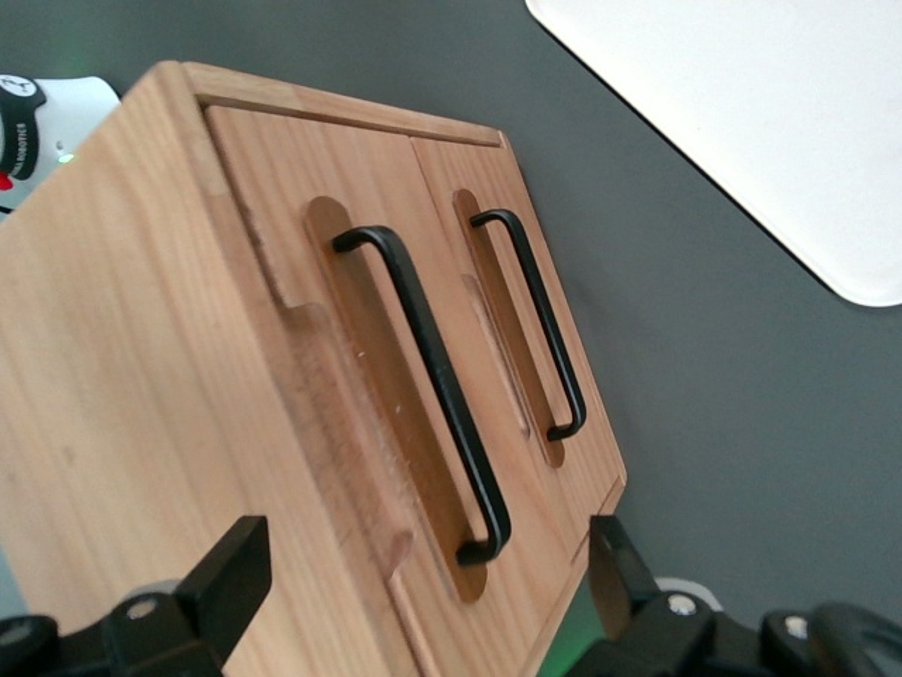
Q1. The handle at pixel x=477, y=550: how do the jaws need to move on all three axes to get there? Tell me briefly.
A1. That's 18 millimeters to the right, 61 millimeters down and 97 millimeters forward.

